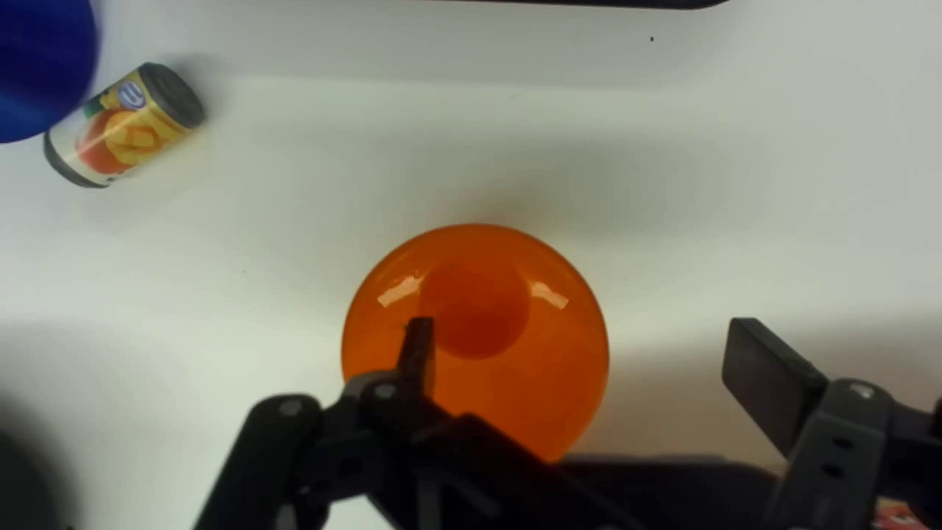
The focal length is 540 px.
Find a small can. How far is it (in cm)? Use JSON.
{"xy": [145, 112], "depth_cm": 20.0}
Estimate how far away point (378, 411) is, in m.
0.109
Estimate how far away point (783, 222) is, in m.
0.230
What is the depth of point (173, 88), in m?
0.209
